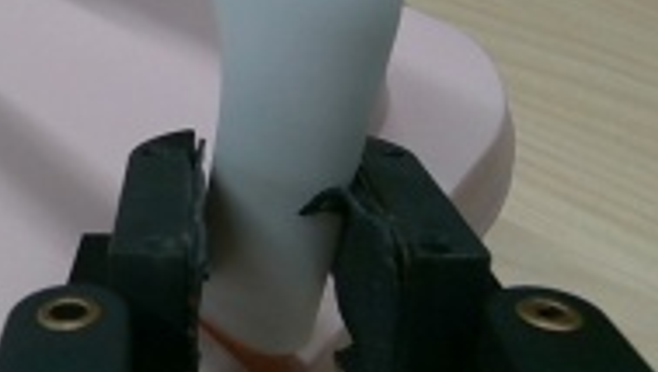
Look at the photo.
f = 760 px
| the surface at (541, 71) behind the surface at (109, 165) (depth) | 0.213 m |
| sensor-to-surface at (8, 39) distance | 0.168 m |
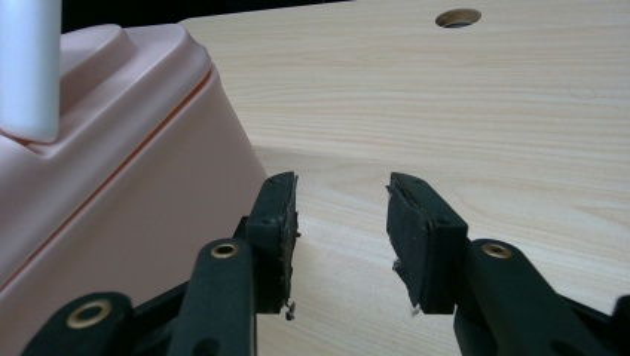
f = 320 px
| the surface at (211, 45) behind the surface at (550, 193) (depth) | 0.320 m |
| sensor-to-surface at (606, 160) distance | 0.207 m |
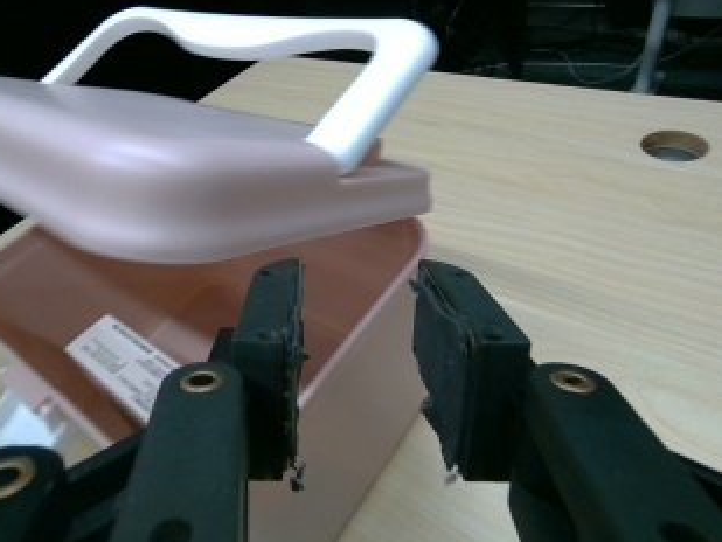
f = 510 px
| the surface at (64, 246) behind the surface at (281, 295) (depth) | 0.211 m |
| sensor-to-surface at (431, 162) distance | 0.493 m |
